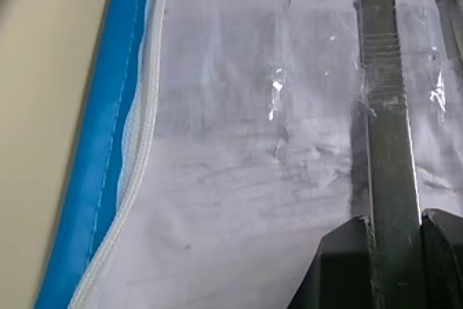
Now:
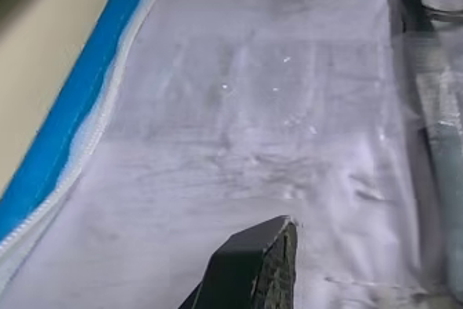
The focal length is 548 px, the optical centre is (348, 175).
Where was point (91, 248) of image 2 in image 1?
[167, 261]
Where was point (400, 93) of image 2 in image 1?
[456, 68]
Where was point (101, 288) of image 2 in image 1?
[187, 304]
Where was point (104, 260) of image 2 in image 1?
[183, 273]
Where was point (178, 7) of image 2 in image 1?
out of view
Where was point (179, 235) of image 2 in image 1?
[255, 240]
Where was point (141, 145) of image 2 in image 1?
[194, 141]
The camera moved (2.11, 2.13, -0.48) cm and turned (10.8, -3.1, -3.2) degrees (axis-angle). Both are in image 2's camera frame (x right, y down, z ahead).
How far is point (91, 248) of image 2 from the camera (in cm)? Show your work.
Match in image 1: (167, 261)
Lens distortion: small
With the camera's turn undone = (167, 261) rotated by (-10.8, 3.1, 3.2) degrees = (184, 359)
Disparity in y = 359 - 248 = 111 px
Pixels from centre = 359 - 175 = 184 px
Depth = (focal length * move down - pixels from centre * move ahead) / disparity = (548 * 2.13 - 184 * (-0.48)) / 111 = (1167.24 - (-88.32)) / 111 = 1255.56 / 111 = 11.3 cm
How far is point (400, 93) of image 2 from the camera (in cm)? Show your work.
Match in image 1: (456, 68)
Lens distortion: small
With the camera's turn undone = (456, 68) rotated by (-10.8, 3.1, 3.2) degrees = (488, 179)
Disparity in x = 488 - 400 = 88 px
Pixels from centre = 488 - 348 = 140 px
Depth = (focal length * move right - pixels from centre * move ahead) / disparity = (548 * 2.11 - 140 * (-0.48)) / 88 = (1156.28 - (-67.2)) / 88 = 1223.48 / 88 = 13.9 cm
